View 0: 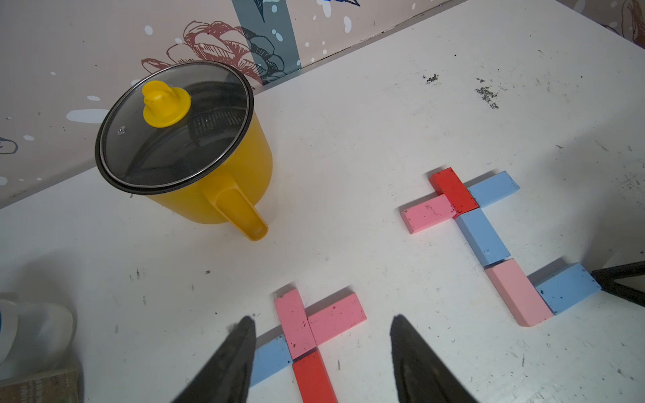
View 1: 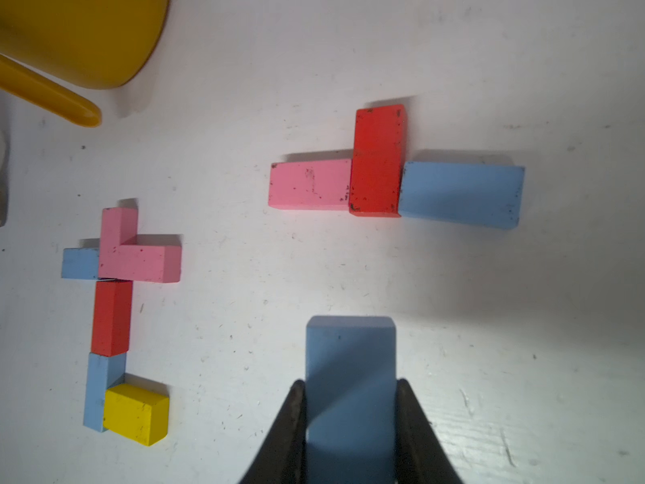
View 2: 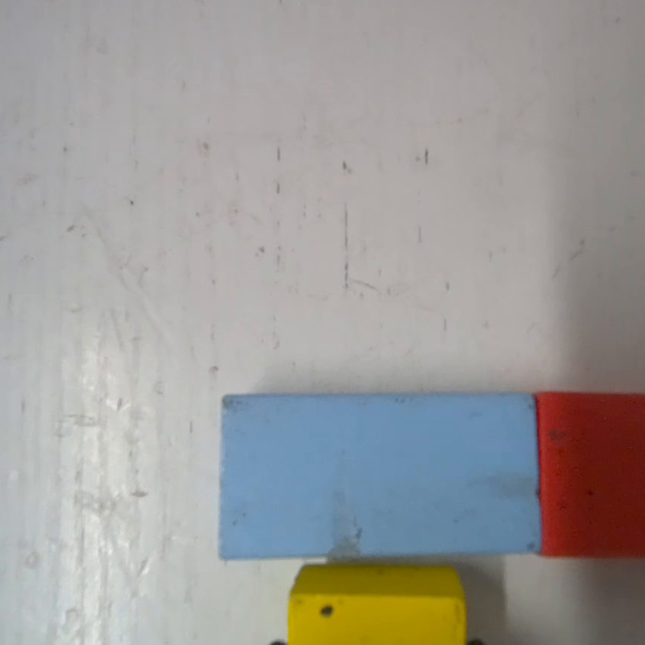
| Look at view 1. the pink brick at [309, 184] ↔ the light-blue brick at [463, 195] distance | 4 inches. |
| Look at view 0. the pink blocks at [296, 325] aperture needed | 1 inch. |
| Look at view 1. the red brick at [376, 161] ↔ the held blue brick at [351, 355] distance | 4 inches. |
